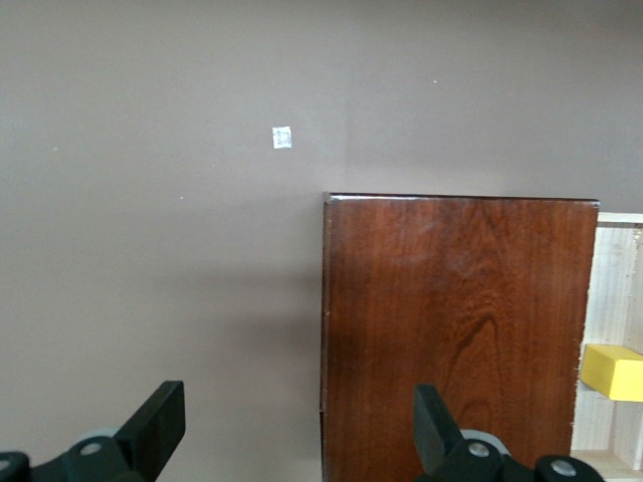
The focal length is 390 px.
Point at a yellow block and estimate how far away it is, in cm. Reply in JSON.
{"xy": [613, 369], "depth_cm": 44.5}
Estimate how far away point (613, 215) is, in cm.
40.7
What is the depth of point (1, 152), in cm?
52.9
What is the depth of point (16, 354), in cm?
56.8
